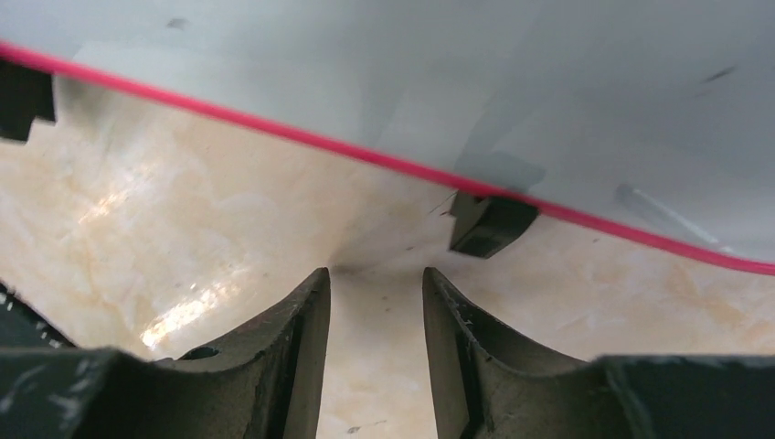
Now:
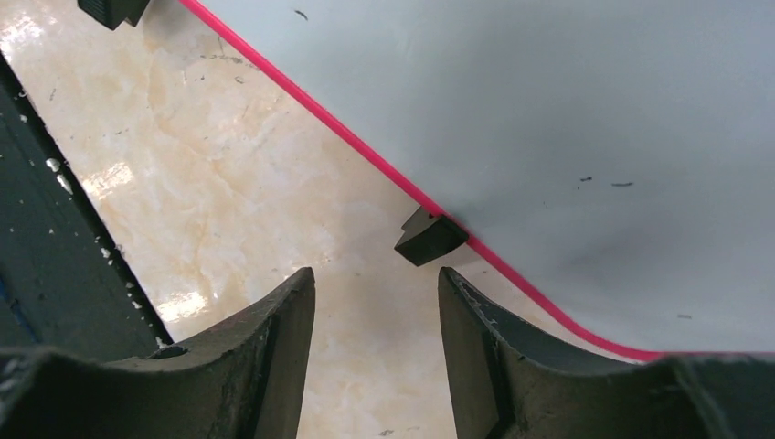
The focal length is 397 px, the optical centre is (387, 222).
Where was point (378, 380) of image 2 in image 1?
[328, 381]
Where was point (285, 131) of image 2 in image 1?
[127, 126]
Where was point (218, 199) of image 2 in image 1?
[89, 220]
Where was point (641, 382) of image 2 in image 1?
on the gripper
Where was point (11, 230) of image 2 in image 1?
out of view
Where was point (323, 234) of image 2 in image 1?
[214, 238]
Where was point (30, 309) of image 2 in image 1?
out of view
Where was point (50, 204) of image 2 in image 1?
out of view
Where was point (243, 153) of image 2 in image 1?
[92, 162]
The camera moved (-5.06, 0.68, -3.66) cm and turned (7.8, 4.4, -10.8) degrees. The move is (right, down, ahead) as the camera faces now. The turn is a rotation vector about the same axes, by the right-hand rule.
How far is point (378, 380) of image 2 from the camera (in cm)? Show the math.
Match in image 1: (328, 381)
Lens distortion: small
With the camera's turn undone = (328, 381) rotated by (-7.8, -4.4, 10.8) degrees = (255, 433)
Shift in x = 255 - 378 = -123 px
Pixels from centre = 255 - 387 = -132 px
Depth = (focal length * move right - pixels from centre * move ahead) / shift = (397 * (-5.06) - (-132) * (-3.66)) / (-123) = (-2008.82 - 483.12) / (-123) = -2491.94 / (-123) = 20.3 cm
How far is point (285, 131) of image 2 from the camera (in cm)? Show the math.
Match in image 1: (127, 126)
Lens distortion: small
With the camera's turn undone = (127, 126) rotated by (-7.8, -4.4, 10.8) degrees = (109, 128)
Shift in x = 109 - 285 = -176 px
Pixels from centre = 109 - 387 = -278 px
Depth = (focal length * move right - pixels from centre * move ahead) / shift = (397 * (-5.06) - (-278) * (-3.66)) / (-176) = (-2008.82 - 1017.48) / (-176) = -3026.3 / (-176) = 17.2 cm
